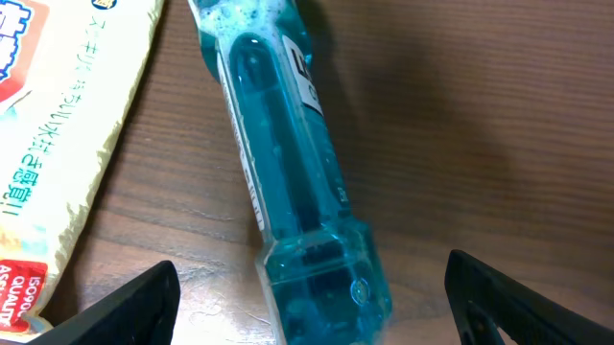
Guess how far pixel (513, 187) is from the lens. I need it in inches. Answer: 6.1in.
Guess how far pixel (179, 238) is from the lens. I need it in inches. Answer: 5.8in.
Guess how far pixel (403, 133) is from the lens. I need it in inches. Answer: 6.3in.
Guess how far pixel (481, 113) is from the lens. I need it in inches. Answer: 6.4in.
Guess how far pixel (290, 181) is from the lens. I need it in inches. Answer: 3.5in.
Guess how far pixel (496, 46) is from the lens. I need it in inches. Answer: 6.6in.
